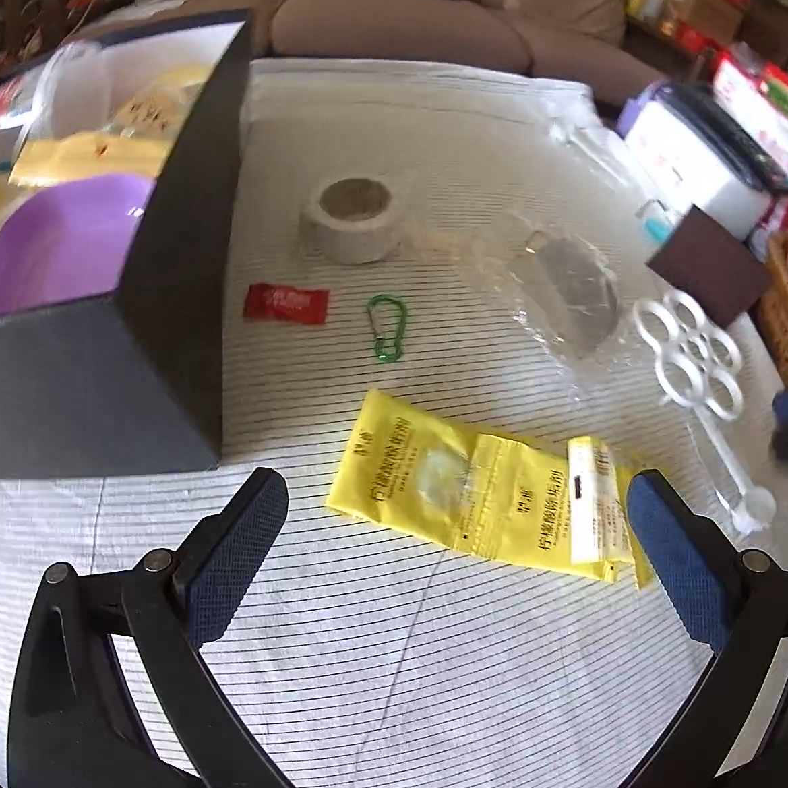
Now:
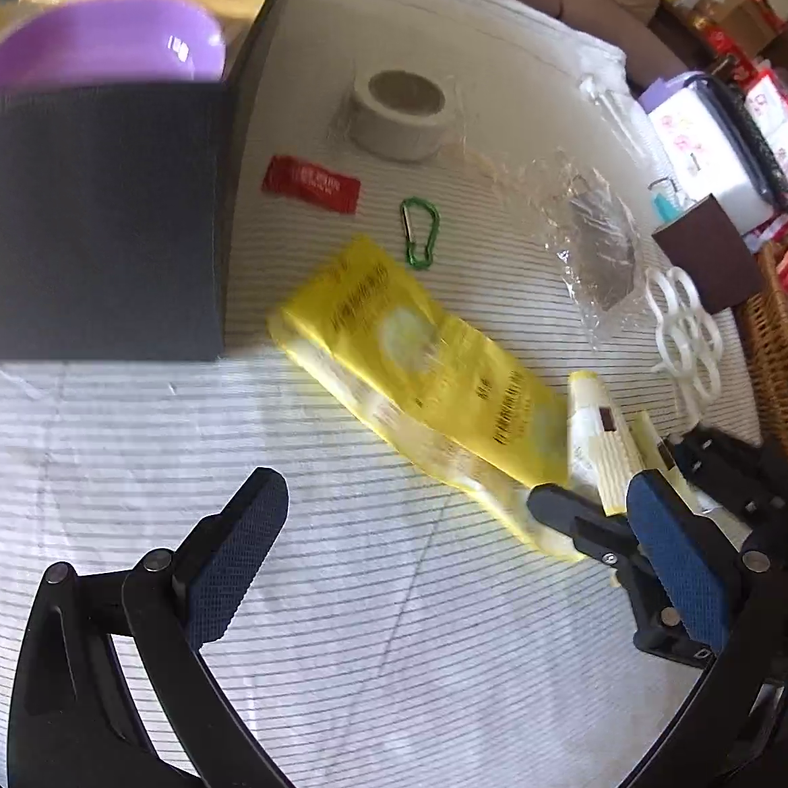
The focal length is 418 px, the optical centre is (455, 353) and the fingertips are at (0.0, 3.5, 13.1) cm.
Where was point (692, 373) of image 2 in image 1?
[705, 396]
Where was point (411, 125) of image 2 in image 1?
[363, 230]
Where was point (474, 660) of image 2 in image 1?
[480, 715]
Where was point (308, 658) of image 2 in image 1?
[313, 710]
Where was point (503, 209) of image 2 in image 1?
[470, 284]
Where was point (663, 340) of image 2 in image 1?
[664, 370]
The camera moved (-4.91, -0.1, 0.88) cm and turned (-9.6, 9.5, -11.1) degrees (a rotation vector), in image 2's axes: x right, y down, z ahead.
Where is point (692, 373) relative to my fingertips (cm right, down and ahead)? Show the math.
Match in image 1: (705, 396)
Lens distortion: noticeable, but triangulation still works here
Corrected for the turn = (705, 396) rotated by (9.6, -9.5, 11.1) degrees = (612, 362)
Parallax in x = 612 - 692 = -80 px
Pixels from centre = 612 - 455 = 157 px
Depth = (focal length * move right - pixels from centre * move ahead) / parallax = (418 * (-4.91) - 157 * 0.88) / (-80) = (-2052.38 - 138.16) / (-80) = -2190.54 / (-80) = 27.4 cm
Right of the camera: about 17.6 cm
Down from the camera: about 1.5 cm
Offset = (right, down, depth) - fingertips = (17.6, 1.5, 27.4) - (0.0, 3.5, 13.1) = (17.6, -2.0, 14.3) cm
Between the fingers? no
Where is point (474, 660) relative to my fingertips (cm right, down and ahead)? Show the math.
Match in image 1: (480, 715)
Lens distortion: too large to triangulate
Depth by eye: about 14.2 cm
Right of the camera: about 0.8 cm
Down from the camera: about 13.1 cm
Offset = (right, down, depth) - fingertips = (0.8, 13.1, 14.2) - (0.0, 3.5, 13.1) = (0.8, 9.6, 1.1) cm
Between the fingers? no
